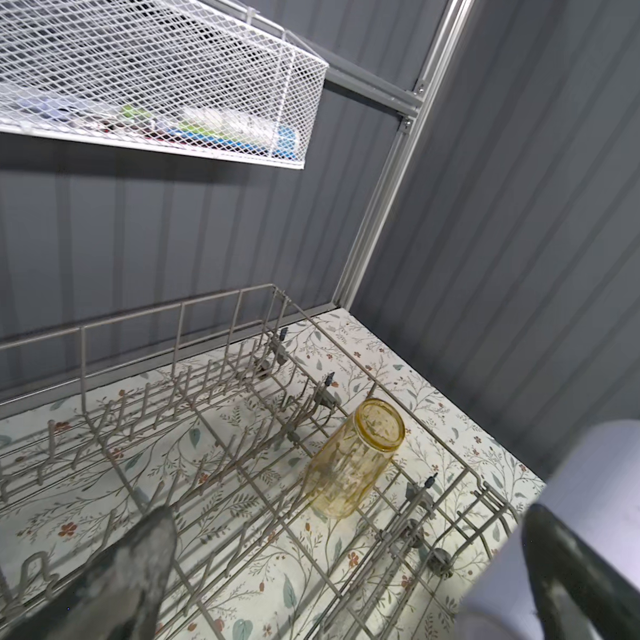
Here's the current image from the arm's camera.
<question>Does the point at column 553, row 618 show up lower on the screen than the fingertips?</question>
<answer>yes</answer>
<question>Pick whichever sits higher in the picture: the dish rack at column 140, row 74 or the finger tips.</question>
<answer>the dish rack at column 140, row 74</answer>
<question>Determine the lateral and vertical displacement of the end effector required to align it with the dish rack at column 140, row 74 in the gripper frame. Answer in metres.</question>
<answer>left: 0.158 m, then up: 0.121 m</answer>
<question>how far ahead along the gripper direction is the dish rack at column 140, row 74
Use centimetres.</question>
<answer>25.9 cm</answer>
